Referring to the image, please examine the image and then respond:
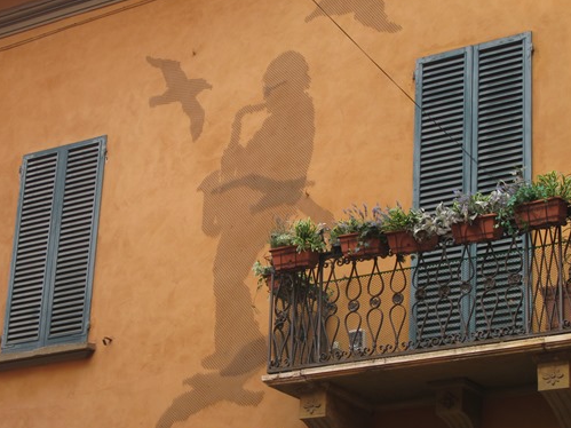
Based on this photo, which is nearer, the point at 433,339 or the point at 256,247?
the point at 433,339

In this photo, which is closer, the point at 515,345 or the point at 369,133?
the point at 515,345

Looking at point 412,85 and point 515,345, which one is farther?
point 412,85

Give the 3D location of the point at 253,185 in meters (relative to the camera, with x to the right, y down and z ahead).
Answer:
(-0.26, -0.23, 13.01)

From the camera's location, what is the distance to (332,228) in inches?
450

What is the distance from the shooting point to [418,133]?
12.2 metres

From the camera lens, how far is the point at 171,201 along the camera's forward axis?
13.5 meters

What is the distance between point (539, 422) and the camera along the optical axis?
10826 millimetres

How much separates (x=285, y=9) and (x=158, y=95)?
1.41m

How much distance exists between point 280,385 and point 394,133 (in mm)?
2361

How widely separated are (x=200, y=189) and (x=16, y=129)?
94.3 inches

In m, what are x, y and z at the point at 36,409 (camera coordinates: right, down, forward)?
(-2.13, 1.66, 13.39)

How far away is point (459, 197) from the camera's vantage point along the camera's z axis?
10873 mm

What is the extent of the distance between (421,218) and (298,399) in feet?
6.32

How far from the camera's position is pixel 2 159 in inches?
581

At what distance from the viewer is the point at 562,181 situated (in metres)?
10.8

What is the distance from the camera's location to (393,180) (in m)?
12.2

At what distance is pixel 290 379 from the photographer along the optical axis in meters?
11.1

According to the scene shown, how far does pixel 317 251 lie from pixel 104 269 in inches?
114

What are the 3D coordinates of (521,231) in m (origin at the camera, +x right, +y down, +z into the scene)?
(1.56, 0.12, 10.48)

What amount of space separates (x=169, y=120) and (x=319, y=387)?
3593mm
